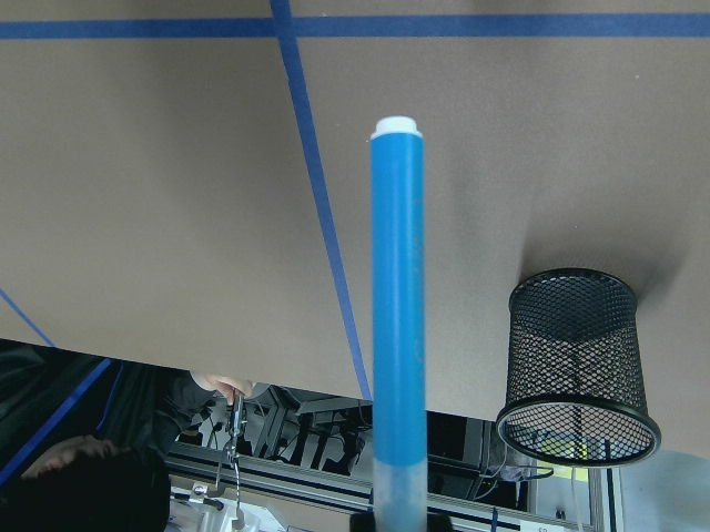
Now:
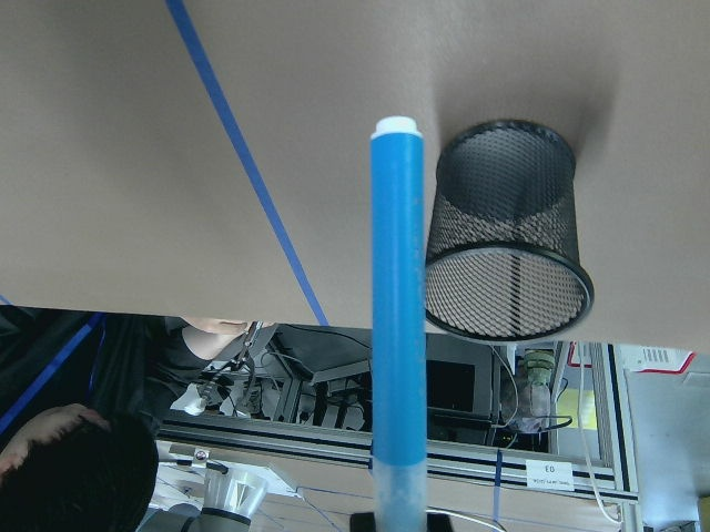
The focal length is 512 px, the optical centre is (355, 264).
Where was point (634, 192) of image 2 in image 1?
[680, 333]
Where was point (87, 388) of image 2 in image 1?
[100, 420]
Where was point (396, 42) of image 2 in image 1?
[501, 204]
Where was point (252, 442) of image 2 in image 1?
[251, 481]
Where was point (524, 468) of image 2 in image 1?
[518, 528]
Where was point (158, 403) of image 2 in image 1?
[164, 437]
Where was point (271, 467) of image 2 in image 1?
[268, 507]
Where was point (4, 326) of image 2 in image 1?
[32, 358]
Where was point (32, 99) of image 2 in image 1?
[150, 197]
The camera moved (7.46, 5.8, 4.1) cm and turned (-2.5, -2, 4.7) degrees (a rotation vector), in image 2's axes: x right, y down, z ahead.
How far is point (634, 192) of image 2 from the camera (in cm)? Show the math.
In image 1: (680, 333)
Lens distortion: small
Corrected for the turn = (680, 333) rotated by (2.5, 2, -4.7) degrees = (708, 284)
Parallax in y = 284 - 192 = 92 px
Pixels from centre = 284 - 264 = 20 px
Depth = (focal length × move down - pixels from centre × move ahead) / parallax = (512 × 5.8 - 20 × 4.1) / 92 = (2969.6 - 82) / 92 = 2887.6 / 92 = 31.4 cm
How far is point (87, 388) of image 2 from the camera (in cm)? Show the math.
In image 1: (100, 420)
Lens distortion: small
Corrected for the turn = (100, 420) rotated by (2.5, 2, -4.7) degrees = (137, 413)
Parallax in x = 137 - 87 = 50 px
Pixels from centre = 137 - 355 = -218 px
Depth = (focal length × move right - pixels from centre × move ahead) / parallax = (512 × 7.46 - (-218) × 4.1) / 50 = (3819.52 - (-893.8)) / 50 = 4713.32 / 50 = 94.3 cm
